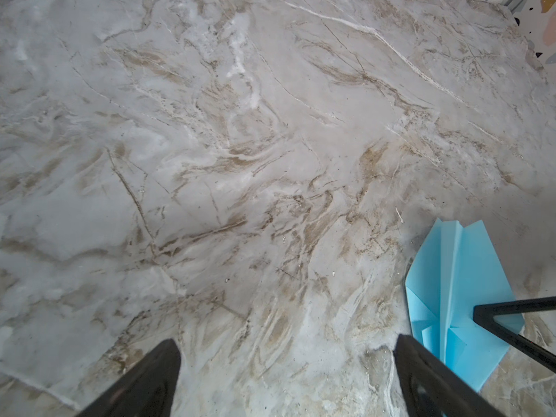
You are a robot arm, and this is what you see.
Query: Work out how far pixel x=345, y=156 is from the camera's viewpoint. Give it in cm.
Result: Depth: 28.1 cm.
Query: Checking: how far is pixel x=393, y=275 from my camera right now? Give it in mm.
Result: I'd estimate 243 mm.
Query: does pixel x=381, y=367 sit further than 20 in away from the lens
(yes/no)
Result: No
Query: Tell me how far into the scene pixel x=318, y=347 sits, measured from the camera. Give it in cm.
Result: I'd say 20.4 cm.
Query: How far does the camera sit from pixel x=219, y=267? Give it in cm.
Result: I'd estimate 20.9 cm.
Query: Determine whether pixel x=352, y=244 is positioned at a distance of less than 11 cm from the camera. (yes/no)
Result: No
